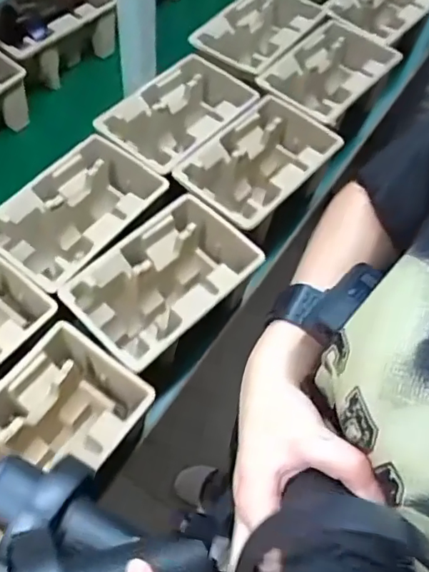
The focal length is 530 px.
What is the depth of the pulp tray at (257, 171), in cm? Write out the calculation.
Edge pixels: (209, 204), (306, 114)
Actual size ≈ 19.8 cm
Apparent size = sqrt((306 - 209)^2 + (204 - 114)^2) = 132 px
Distance from the camera = focal length * actual size / apparent size = 530 * 19.8 / 132 = 79.5 cm
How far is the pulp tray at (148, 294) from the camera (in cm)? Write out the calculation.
Edge pixels: (92, 335), (225, 219)
Actual size ≈ 22.7 cm
Apparent size = sqrt((225 - 92)^2 + (335 - 219)^2) = 176 px
Distance from the camera = focal length * actual size / apparent size = 530 * 22.7 / 176 = 68.4 cm
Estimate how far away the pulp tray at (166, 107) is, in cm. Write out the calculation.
Edge pixels: (94, 126), (259, 95)
Actual size ≈ 25.8 cm
Apparent size = sqrt((259 - 94)^2 + (126 - 95)^2) = 168 px
Distance from the camera = focal length * actual size / apparent size = 530 * 25.8 / 168 = 81.4 cm
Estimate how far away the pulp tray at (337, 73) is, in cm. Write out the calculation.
Edge pixels: (255, 82), (402, 55)
Actual size ≈ 24.7 cm
Apparent size = sqrt((402 - 255)^2 + (82 - 55)^2) = 149 px
Distance from the camera = focal length * actual size / apparent size = 530 * 24.7 / 149 = 87.9 cm
